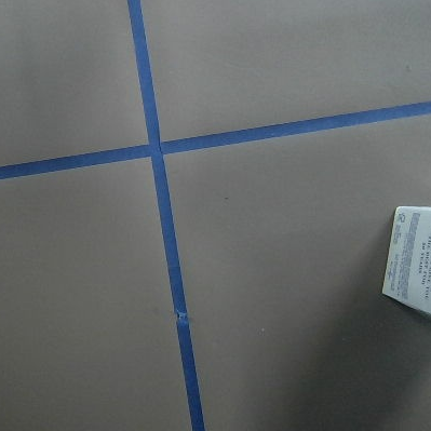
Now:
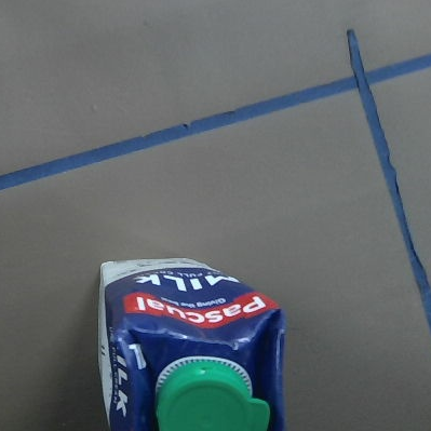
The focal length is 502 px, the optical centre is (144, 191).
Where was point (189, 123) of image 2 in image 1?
out of view
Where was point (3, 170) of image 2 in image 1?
[324, 113]
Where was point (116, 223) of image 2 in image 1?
[413, 173]
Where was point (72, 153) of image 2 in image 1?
[385, 107]
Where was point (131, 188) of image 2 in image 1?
out of view
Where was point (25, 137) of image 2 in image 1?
[346, 87]
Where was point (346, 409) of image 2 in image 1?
out of view
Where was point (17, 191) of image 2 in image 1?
[333, 133]
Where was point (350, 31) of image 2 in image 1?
out of view
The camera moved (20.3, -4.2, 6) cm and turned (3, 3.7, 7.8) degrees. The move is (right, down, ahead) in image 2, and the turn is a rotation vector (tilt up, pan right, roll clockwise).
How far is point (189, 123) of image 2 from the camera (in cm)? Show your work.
Same point in image 1: out of view, so can't triangulate
Depth by eye: about 35.6 cm
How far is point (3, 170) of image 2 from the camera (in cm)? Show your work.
Same point in image 1: (324, 113)
Lens distortion: small
Without the rotation = (324, 113) rotated by (-3, -3.7, -7.8) degrees = (277, 120)
Parallax in x = 277 - 3 = 274 px
Pixels from centre = 277 - 144 = 133 px
Depth = (focal length * move right - pixels from centre * move ahead) / parallax = (502 * 20.3 - 133 * 6) / 274 = (10190.6 - 798) / 274 = 9392.6 / 274 = 34.3 cm
